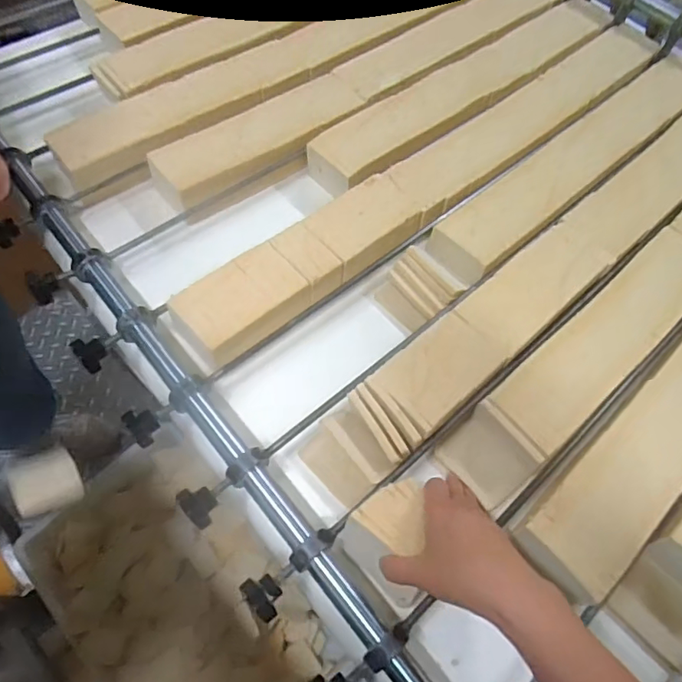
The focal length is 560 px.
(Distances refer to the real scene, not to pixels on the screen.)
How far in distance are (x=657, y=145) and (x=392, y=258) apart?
38.5cm

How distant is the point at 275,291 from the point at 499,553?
1.042 feet

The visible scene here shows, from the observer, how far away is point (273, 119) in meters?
0.694

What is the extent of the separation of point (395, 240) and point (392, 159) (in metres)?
0.111

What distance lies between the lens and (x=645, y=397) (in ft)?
1.706

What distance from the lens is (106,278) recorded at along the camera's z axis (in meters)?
0.586

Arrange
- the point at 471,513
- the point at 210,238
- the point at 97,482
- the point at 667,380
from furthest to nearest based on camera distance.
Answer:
the point at 97,482 > the point at 210,238 > the point at 667,380 > the point at 471,513

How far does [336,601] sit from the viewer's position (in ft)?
1.452

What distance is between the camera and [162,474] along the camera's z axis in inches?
51.84

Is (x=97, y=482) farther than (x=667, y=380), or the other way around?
(x=97, y=482)

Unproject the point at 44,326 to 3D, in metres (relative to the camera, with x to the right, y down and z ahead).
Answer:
(-0.843, -0.041, 1.589)

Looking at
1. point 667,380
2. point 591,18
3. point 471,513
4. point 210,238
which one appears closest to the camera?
point 471,513

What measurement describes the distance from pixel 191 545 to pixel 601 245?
1018 mm

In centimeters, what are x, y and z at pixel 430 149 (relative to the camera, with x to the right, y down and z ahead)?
(11.1, -23.9, 68.7)

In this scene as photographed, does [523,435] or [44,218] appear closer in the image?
[523,435]

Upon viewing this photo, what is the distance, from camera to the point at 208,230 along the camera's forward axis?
0.691 m

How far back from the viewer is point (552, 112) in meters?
0.717

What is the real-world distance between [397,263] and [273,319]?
160 mm

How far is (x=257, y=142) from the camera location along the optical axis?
675mm

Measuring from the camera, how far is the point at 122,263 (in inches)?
25.17

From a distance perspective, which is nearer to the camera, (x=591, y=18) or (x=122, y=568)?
(x=591, y=18)

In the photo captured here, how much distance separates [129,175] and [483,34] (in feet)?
1.783

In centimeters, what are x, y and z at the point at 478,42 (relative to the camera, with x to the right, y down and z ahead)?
(19.9, -43.3, 79.7)
